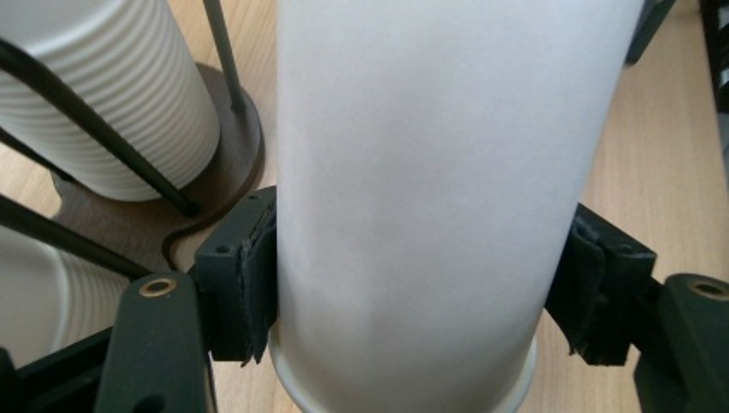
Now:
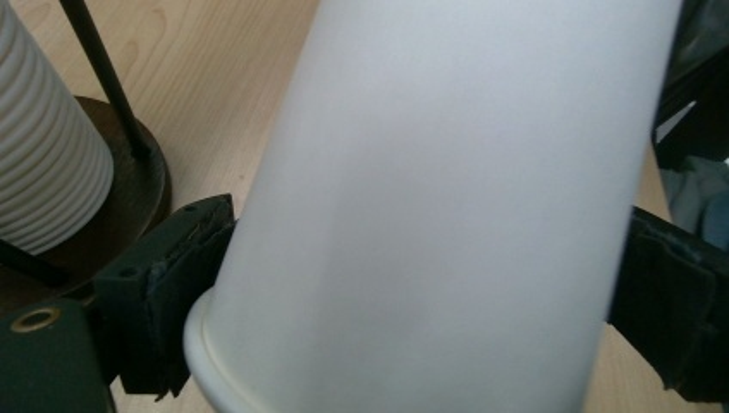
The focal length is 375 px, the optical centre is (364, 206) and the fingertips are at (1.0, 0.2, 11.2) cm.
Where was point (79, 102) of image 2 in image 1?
[198, 67]
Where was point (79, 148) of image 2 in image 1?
[197, 105]
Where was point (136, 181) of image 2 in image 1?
[237, 132]
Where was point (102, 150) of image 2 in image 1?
[210, 105]
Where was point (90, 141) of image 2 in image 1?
[202, 99]
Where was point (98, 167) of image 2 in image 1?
[210, 120]
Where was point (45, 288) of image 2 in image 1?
[183, 217]
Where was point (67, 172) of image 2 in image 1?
[193, 125]
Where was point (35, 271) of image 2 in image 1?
[178, 202]
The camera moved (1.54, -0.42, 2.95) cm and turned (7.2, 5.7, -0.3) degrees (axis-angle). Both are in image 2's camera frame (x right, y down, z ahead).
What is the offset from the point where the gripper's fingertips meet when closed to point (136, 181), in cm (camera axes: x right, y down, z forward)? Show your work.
Match in image 1: (237, 132)
Lens distortion: small
With the camera's turn undone = (237, 132) rotated by (-7.2, -5.7, 0.3) degrees = (197, 177)
Disparity in x = 197 - 136 = 61 px
Pixels from centre = 197 - 364 = -167 px
Depth = (focal length * move right - pixels from centre * move ahead) / disparity = (375 * 1.54 - (-167) * 2.95) / 61 = (577.5 - (-492.65)) / 61 = 1070.15 / 61 = 17.5 cm
Right of the camera ~ -10.8 cm
Down from the camera ~ -1.2 cm
From the fingertips = (right, down, depth) - fingertips = (-10.8, -1.2, 17.5) - (1.0, 0.2, 11.2) = (-11.8, -1.4, 6.3) cm
Is that point where the fingertips would close? no
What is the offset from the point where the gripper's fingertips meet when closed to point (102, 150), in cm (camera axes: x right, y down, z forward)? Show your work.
Match in image 1: (210, 105)
Lens distortion: small
With the camera's turn undone = (210, 105) rotated by (-7.2, -5.7, 0.3) degrees = (170, 150)
Disparity in x = 170 - 102 = 68 px
Pixels from centre = 170 - 364 = -194 px
Depth = (focal length * move right - pixels from centre * move ahead) / disparity = (375 * 1.54 - (-194) * 2.95) / 68 = (577.5 - (-572.3)) / 68 = 1149.8 / 68 = 16.9 cm
Right of the camera ~ -12.0 cm
Down from the camera ~ -2.6 cm
From the fingertips = (right, down, depth) - fingertips = (-12.0, -2.6, 16.9) - (1.0, 0.2, 11.2) = (-13.0, -2.8, 5.7) cm
Is that point where the fingertips would close? no
